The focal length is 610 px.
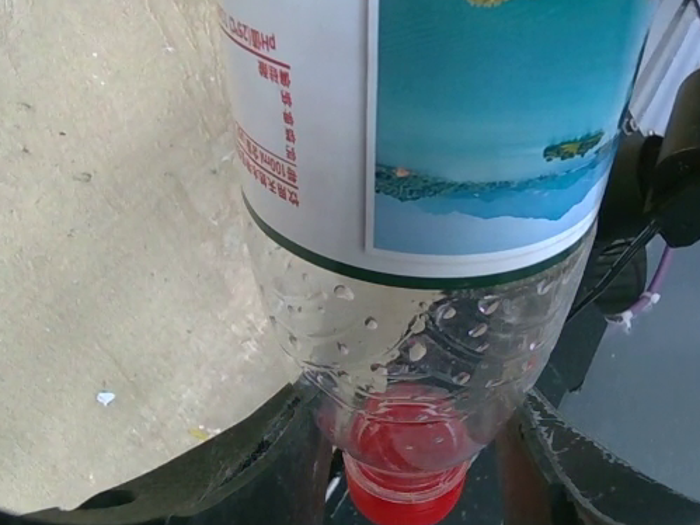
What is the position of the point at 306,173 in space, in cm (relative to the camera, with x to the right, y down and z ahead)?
(-0.5, -1.1, 7.6)

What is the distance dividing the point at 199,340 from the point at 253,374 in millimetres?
28

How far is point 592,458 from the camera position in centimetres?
8.4

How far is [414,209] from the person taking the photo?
0.073 metres

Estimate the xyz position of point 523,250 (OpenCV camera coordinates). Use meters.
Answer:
(0.023, -0.002, 0.079)

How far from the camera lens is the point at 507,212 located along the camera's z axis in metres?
0.074

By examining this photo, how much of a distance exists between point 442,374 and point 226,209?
7.86 inches

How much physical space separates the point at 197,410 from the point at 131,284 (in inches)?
2.27

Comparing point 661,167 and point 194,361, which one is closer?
point 194,361

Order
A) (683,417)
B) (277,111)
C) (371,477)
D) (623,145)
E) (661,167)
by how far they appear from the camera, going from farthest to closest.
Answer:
(683,417) → (623,145) → (661,167) → (371,477) → (277,111)

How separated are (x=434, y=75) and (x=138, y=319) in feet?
0.704

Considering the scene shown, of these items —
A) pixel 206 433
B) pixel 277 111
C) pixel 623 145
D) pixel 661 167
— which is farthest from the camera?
pixel 623 145

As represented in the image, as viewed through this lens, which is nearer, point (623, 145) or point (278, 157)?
point (278, 157)

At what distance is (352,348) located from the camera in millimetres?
92

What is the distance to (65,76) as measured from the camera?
248 mm

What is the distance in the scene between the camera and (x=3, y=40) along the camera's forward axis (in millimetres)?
239

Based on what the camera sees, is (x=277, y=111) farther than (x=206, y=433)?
No

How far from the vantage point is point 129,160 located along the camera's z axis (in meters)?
0.257

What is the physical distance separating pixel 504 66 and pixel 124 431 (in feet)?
0.743

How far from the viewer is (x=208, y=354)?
26.6 cm

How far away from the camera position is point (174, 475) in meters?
0.086

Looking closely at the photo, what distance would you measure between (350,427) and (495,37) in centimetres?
7.2

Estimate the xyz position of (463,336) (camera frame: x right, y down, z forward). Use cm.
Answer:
(1.7, 1.1, 8.8)
